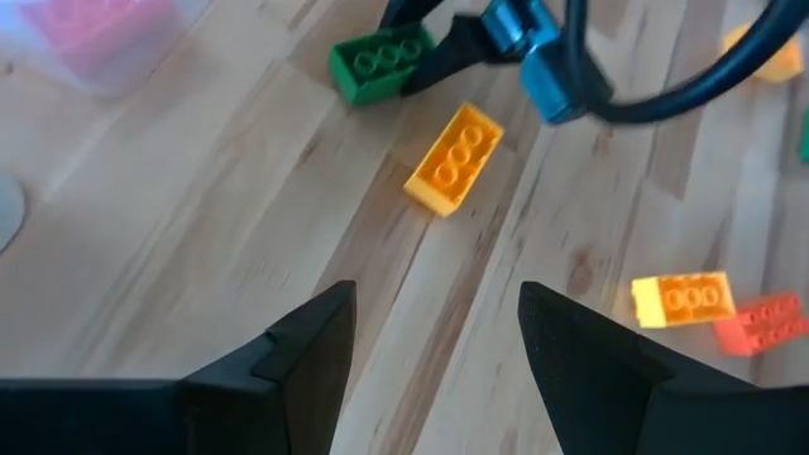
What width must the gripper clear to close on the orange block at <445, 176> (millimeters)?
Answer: Looks like 32 millimeters.
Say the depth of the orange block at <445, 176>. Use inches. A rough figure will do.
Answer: About 10 inches from the camera.
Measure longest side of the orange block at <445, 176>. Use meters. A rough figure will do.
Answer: Approximately 0.07 meters.
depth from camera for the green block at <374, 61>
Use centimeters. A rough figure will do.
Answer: Estimated at 24 centimeters.
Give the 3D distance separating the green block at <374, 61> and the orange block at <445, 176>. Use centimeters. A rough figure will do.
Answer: About 8 centimeters.
